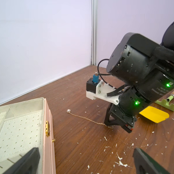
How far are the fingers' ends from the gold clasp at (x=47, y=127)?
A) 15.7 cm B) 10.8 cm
A

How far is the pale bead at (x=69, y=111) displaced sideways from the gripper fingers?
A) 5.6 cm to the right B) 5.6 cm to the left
B

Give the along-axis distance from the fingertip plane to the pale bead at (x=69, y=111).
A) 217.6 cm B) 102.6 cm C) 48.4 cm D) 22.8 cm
D

